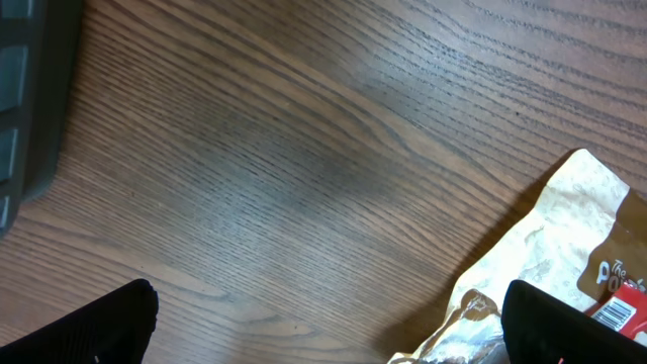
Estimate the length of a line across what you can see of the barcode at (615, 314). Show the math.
Real size ≈ 1.6 cm
Edge pixels: (604, 304), (625, 323)
Size in pixels = √((625 − 604)² + (323 − 304)²) = 28 px
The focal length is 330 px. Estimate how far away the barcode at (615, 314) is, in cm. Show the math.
Distance from the camera = focal length × real size ÷ size in pixels = 330 × 1.6 ÷ 28 = 18.9 cm
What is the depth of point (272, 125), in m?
0.183
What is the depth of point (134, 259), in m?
0.223
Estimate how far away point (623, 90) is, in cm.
16.9
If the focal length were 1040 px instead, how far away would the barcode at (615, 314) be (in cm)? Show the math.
Distance from the camera = focal length × real size ÷ size in pixels = 1040 × 1.6 ÷ 28 = 59.4 cm
